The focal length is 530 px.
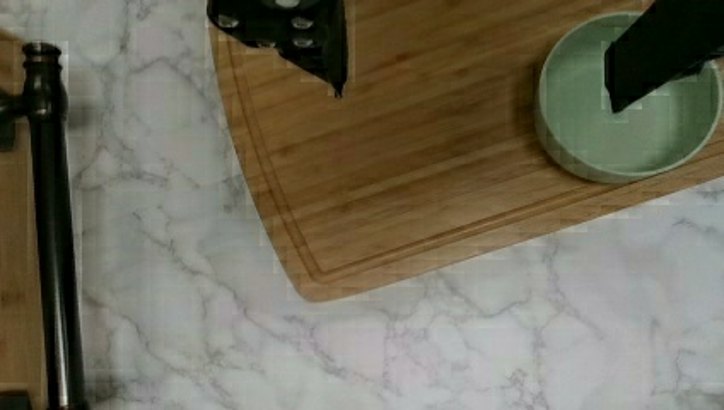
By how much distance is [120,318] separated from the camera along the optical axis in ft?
1.432

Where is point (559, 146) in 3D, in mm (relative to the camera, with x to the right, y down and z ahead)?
(125, -35, 349)

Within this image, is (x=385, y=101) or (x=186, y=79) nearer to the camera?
(x=385, y=101)

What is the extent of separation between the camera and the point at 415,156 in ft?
1.335

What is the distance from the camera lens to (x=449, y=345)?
40.4cm

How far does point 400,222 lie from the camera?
1.322ft

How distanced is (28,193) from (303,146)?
0.212 m

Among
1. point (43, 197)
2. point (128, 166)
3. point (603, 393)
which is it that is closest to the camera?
point (43, 197)

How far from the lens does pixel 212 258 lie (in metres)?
0.434

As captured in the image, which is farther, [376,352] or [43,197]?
[376,352]

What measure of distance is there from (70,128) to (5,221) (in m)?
0.112

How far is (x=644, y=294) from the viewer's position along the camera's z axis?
0.393 meters

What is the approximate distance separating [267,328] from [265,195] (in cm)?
10.7

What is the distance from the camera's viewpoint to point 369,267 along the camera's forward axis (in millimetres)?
403

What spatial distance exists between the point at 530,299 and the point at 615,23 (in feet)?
0.680

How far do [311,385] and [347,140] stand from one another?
0.193 meters

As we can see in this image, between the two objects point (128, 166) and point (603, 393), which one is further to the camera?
point (128, 166)

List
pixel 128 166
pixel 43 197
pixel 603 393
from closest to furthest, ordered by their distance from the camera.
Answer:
1. pixel 43 197
2. pixel 603 393
3. pixel 128 166

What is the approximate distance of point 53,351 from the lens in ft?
1.129

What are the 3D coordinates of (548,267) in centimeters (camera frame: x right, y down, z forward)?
(13.6, 5.2, 40.2)

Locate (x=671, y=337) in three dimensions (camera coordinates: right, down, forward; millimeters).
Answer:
(221, 101, 387)

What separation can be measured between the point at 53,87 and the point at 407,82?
26.1 centimetres

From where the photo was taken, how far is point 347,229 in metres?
0.406
